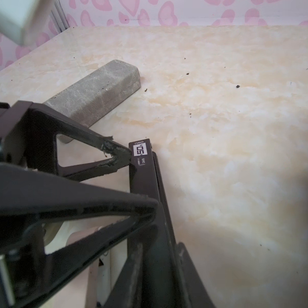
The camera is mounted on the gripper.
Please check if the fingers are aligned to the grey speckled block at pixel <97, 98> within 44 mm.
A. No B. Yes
A
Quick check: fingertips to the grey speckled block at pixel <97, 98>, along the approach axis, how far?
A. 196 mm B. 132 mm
A
